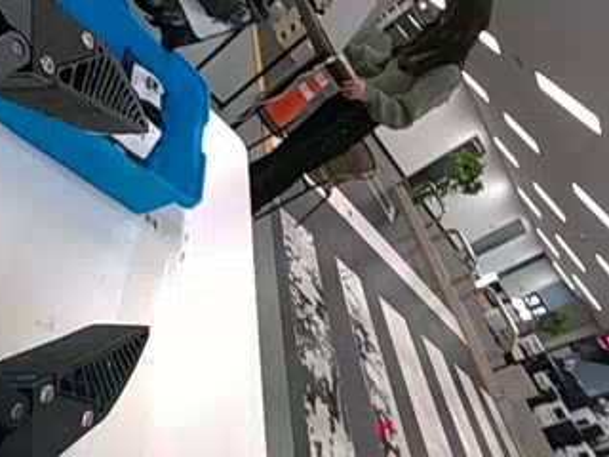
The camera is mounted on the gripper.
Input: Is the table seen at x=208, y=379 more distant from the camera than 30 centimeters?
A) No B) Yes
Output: B)
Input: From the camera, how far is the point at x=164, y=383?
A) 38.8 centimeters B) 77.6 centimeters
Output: A)
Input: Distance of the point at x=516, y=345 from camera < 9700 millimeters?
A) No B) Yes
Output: B)
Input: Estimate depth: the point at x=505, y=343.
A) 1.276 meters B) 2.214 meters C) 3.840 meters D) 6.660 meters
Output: D)
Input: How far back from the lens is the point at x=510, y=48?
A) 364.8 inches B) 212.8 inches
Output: B)
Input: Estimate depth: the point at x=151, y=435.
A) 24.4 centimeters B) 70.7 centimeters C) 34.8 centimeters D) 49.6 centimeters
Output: C)
